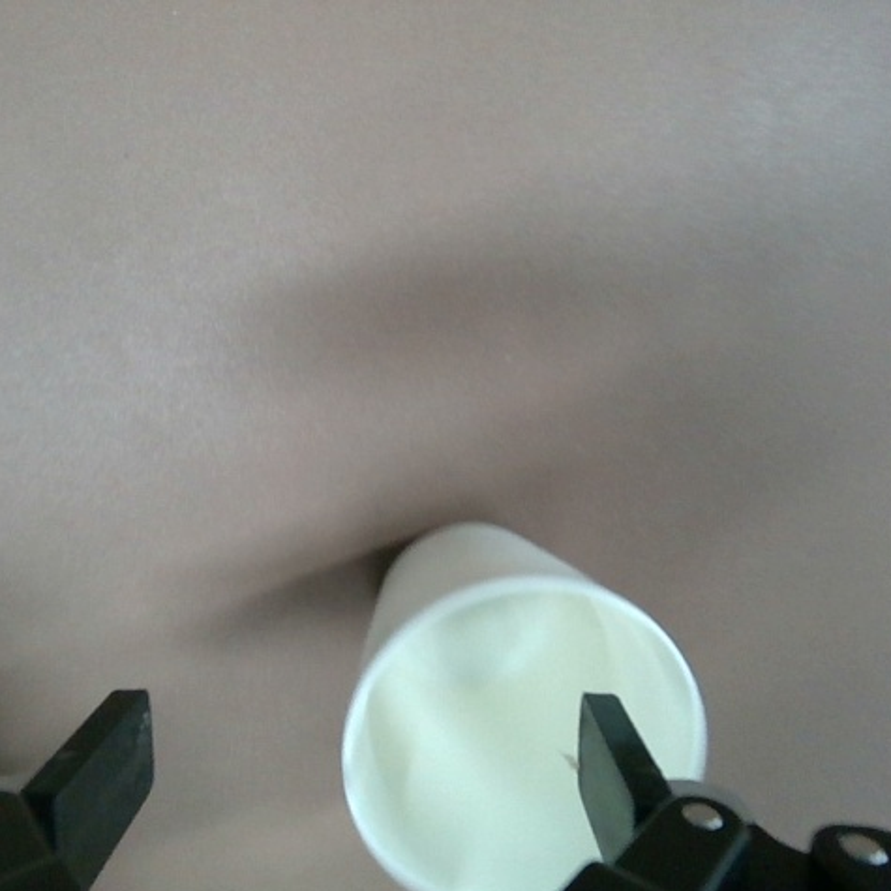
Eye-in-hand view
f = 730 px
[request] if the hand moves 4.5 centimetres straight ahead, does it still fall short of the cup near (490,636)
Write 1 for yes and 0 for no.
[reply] 1
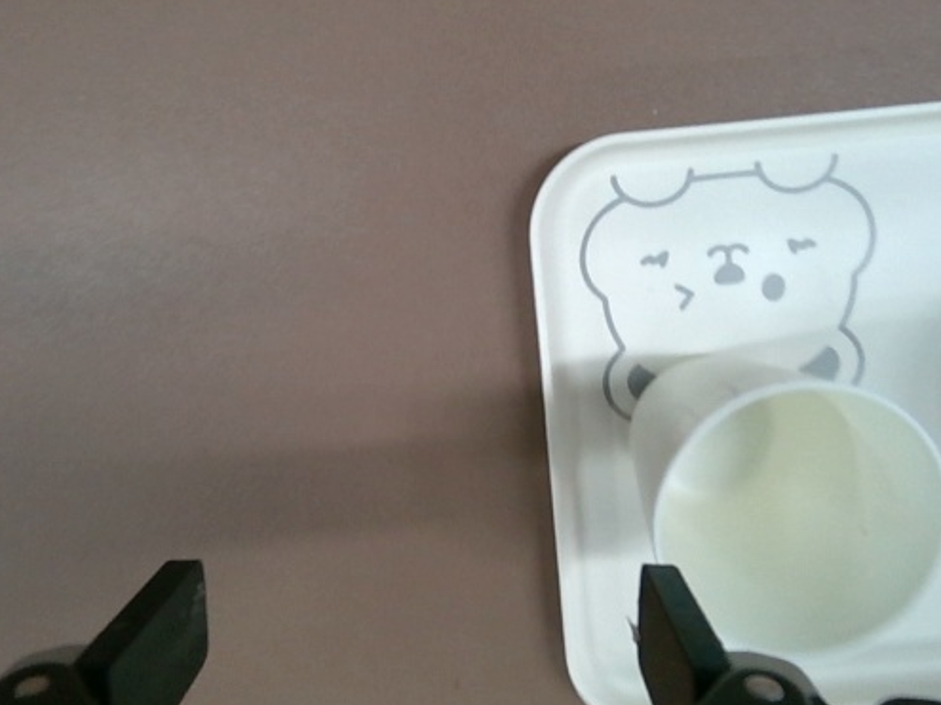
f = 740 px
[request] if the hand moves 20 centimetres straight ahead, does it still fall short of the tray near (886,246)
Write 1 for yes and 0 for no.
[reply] 0
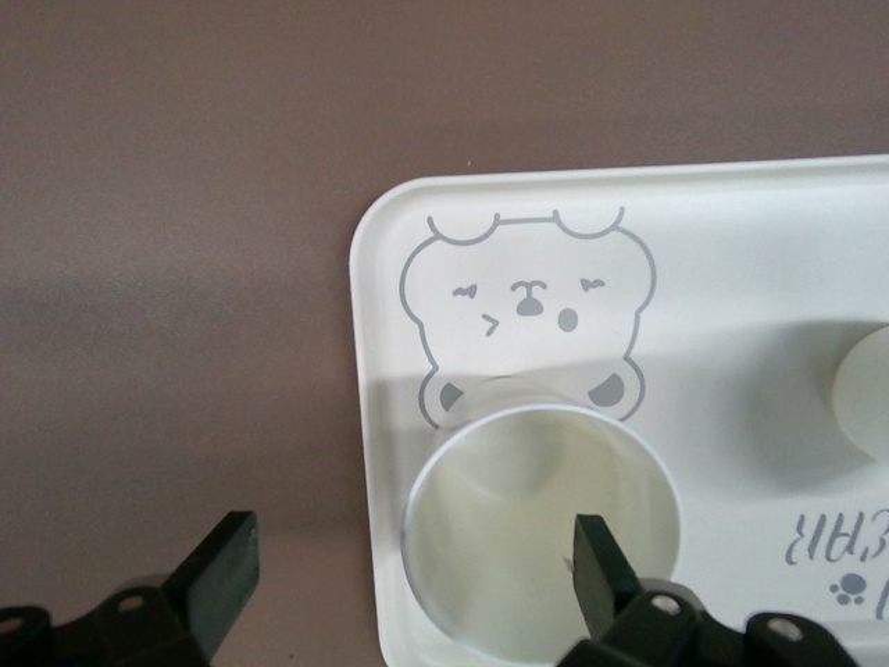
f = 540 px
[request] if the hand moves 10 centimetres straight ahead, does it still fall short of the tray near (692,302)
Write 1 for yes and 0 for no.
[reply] 0
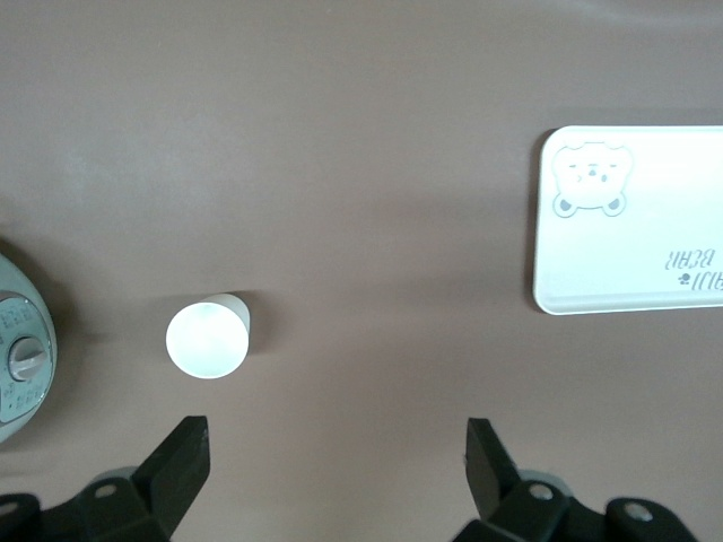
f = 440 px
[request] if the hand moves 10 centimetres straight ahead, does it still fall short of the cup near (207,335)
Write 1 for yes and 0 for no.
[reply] 1
